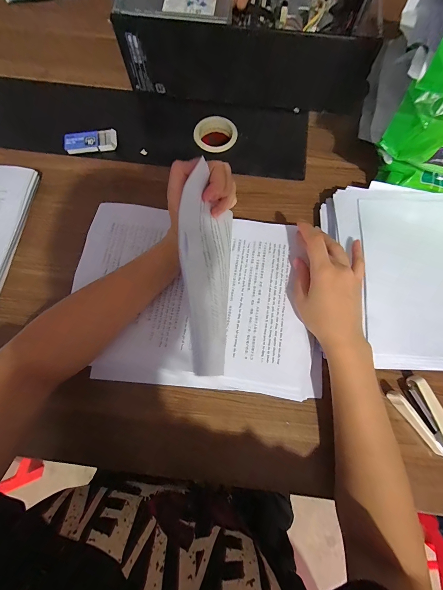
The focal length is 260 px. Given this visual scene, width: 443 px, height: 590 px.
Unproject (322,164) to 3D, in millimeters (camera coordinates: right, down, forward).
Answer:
(162, -207, 420)

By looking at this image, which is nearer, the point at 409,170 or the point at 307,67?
the point at 409,170

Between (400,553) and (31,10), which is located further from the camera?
(31,10)

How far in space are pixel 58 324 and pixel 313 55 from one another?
1.664ft

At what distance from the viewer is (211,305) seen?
0.774 ft

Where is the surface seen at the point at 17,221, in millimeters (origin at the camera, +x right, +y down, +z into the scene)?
(-288, -104, 368)

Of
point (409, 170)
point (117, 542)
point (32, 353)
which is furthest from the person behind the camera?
point (409, 170)

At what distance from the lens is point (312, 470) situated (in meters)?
0.300

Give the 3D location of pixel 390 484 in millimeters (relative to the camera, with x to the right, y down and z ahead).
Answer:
(159, 179, 236)

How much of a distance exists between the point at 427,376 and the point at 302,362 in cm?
16.1

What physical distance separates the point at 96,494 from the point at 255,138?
0.533 metres

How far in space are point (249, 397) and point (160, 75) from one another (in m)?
0.501

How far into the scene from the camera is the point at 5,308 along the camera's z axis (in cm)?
35.1

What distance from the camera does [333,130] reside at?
447 millimetres

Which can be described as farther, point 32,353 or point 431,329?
point 431,329

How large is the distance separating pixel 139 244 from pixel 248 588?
367mm

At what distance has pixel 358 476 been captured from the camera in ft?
0.816

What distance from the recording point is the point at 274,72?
41.1 centimetres

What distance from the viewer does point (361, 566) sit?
0.238m

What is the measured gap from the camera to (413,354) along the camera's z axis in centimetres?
31.6

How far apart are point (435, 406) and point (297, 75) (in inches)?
19.83

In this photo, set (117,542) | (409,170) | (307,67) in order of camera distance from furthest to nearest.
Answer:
(307,67), (409,170), (117,542)

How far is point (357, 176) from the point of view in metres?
0.413
